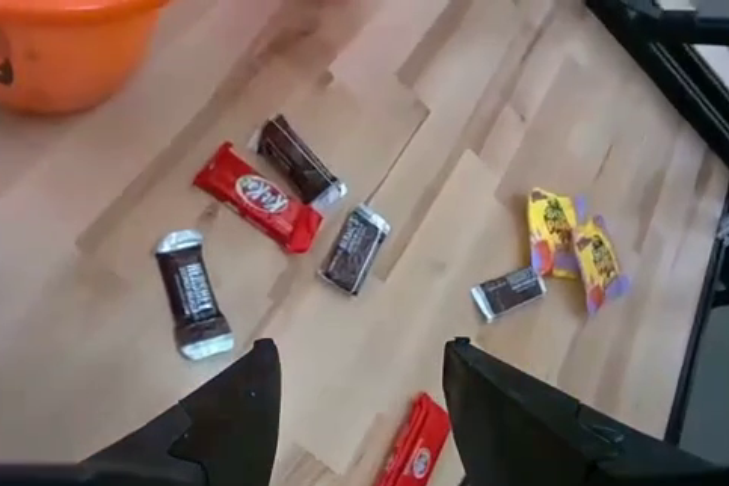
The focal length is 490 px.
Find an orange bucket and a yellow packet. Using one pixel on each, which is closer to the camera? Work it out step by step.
Orange bucket: at (46, 55), depth: about 20.2 cm
Yellow packet: at (554, 210), depth: about 43.5 cm
Depths: 20.2 < 43.5
Closer: orange bucket
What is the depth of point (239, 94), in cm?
34.1
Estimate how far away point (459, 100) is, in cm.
42.8
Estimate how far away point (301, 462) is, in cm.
30.9
